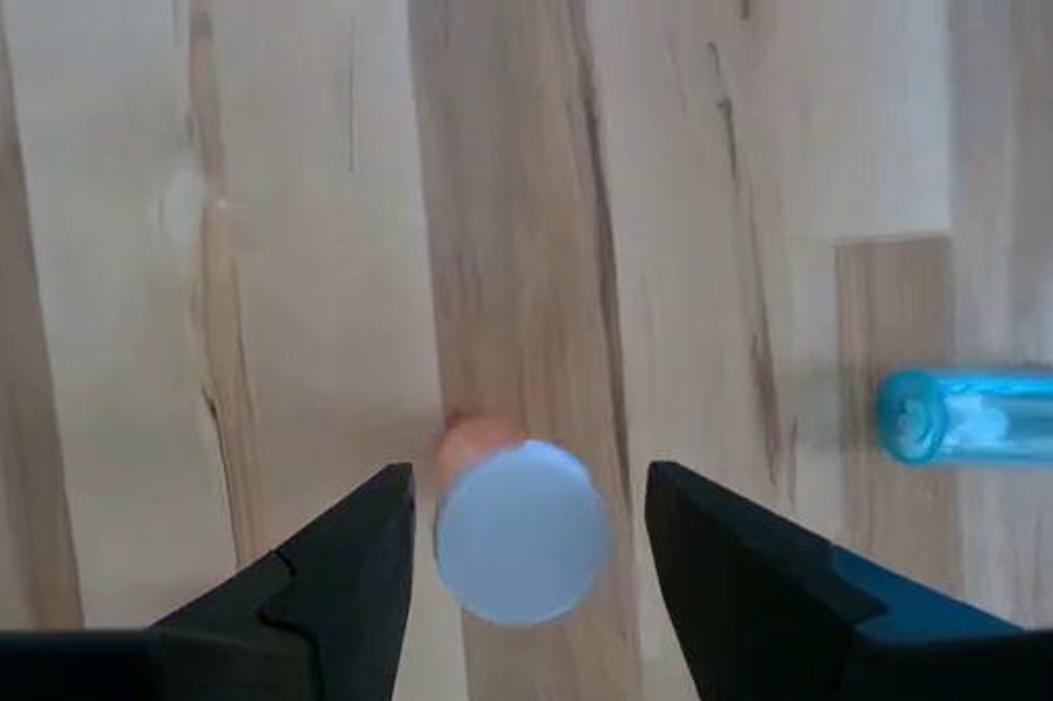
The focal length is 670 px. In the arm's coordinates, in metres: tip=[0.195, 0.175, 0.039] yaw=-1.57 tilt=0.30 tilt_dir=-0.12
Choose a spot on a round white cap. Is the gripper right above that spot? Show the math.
Round white cap: at (519, 531)
Going straight down, the gripper lands at: (541, 488)
Error right in the image ≈ -0.004 m
Error up in the image ≈ -0.004 m
Image right, in the arm's axes = (cos(yaw), sin(yaw)) = (cos(-1.57), sin(-1.57)) = (0.001, -1.000)
Image up, in the arm's axes = (-sin(yaw), cos(yaw)) = (1.000, 0.001)
Move = error right · image right + error up · image up = -0.004 · (0.001, -1.000) + (-0.004) · (1.000, 0.001) = (-0.004, 0.004) m
New position = tip + move = (0.195, 0.175) + (-0.004, 0.004) = (0.191, 0.179) m
Length of the move = √((-0.004)² + 0.004²) = 0.006 m
Lined up (within 0.02 m)? 0.006 < 0.02, so yes
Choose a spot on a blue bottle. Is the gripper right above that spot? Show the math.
Blue bottle: at (1004, 413)
Going straight down, the gripper lands at: (541, 488)
Error right in the image ≈ 0.118 m
Error up in the image ≈ 0.007 m
Image right, in the arm's axes = (cos(yaw), sin(yaw)) = (cos(-1.57), sin(-1.57)) = (0.001, -1.000)
Image up, in the arm's axes = (-sin(yaw), cos(yaw)) = (1.000, 0.001)
Move = error right · image right + error up · image up = 0.118 · (0.001, -1.000) + 0.007 · (1.000, 0.001) = (0.007, -0.118) m
New position = tip + move = (0.195, 0.175) + (0.007, -0.118) = (0.202, 0.057) m
Length of the move = √(0.007² + (-0.118)²) = 0.118 m
Lined up (within 0.02 m)? 0.118 ≥ 0.02, so no
